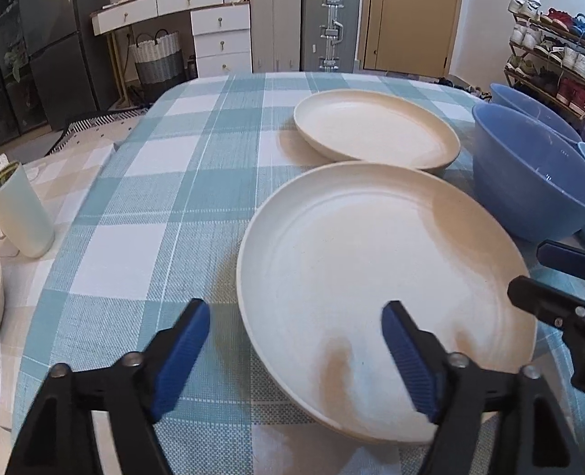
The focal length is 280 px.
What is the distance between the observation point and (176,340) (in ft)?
0.270

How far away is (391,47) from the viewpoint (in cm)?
216.9

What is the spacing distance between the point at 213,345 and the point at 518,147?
41.1cm

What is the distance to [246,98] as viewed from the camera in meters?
0.433

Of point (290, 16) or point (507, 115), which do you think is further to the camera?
point (290, 16)

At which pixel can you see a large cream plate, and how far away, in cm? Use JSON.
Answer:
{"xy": [375, 270], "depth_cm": 19.8}

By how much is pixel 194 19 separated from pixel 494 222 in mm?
2075

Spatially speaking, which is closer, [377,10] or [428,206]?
[428,206]

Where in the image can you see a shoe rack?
(553, 64)

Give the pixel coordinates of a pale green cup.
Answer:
[18, 210]

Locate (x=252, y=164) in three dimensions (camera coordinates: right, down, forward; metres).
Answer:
(-0.045, -0.081, 0.299)

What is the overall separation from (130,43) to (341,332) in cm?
253.3

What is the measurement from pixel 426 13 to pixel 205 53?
213.5 cm

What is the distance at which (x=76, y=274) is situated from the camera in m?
0.197

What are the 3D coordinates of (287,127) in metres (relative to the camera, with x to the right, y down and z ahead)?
(-0.007, -0.148, 0.357)

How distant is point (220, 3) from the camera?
4.359 ft

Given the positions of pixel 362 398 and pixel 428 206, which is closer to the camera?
pixel 362 398

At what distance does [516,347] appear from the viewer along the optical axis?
0.450 ft

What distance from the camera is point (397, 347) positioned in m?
0.094

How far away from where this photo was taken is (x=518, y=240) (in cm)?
22.3
